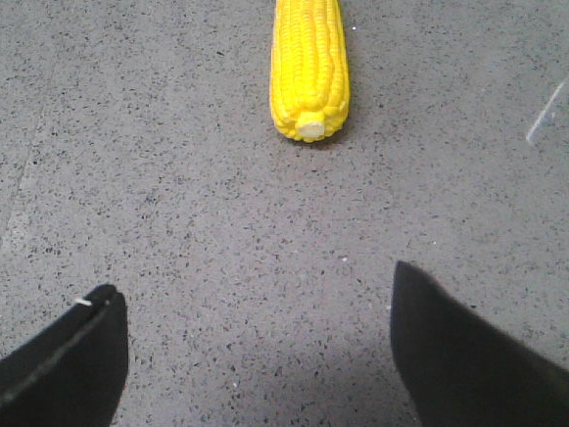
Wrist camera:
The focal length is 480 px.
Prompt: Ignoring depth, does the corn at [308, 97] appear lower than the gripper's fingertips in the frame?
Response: No

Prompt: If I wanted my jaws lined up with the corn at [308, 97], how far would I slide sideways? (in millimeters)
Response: Right: 29 mm

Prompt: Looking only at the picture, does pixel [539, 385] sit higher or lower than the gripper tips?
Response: Lower

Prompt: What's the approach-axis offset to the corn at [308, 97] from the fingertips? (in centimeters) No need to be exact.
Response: Roughly 19 cm

